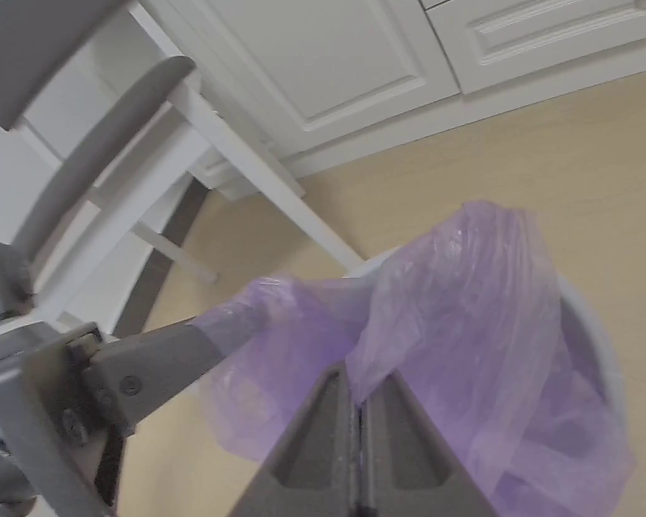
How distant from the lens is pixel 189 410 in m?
0.67

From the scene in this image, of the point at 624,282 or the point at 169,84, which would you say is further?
the point at 624,282

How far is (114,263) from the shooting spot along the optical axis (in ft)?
3.10

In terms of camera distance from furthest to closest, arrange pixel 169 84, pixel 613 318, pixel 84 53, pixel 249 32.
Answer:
pixel 84 53
pixel 249 32
pixel 613 318
pixel 169 84

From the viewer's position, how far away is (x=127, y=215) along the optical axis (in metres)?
0.32

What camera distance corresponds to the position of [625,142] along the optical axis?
13.99 inches

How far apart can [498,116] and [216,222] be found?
885 millimetres

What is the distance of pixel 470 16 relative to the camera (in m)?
0.39

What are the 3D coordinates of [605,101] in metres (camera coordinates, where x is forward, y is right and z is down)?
(0.401, 0.506, -0.259)

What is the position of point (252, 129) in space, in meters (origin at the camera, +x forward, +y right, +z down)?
(0.737, -0.176, -0.307)

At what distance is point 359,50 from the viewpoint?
0.50 meters

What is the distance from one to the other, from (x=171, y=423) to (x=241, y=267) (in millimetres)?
406

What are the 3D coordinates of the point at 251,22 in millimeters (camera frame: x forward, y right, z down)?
(490, -143, -423)

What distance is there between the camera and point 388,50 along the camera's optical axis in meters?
0.49

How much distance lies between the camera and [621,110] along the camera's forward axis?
14.76 inches

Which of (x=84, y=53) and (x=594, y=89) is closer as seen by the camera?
(x=594, y=89)

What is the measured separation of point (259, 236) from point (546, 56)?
759mm

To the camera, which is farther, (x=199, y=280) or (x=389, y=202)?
(x=199, y=280)

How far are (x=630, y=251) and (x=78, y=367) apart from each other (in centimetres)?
51.8

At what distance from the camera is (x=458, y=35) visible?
16.78 inches

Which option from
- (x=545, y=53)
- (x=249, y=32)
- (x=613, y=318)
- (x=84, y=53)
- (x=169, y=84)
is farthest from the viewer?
(x=84, y=53)

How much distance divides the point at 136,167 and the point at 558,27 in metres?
0.64

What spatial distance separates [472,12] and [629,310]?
0.49m
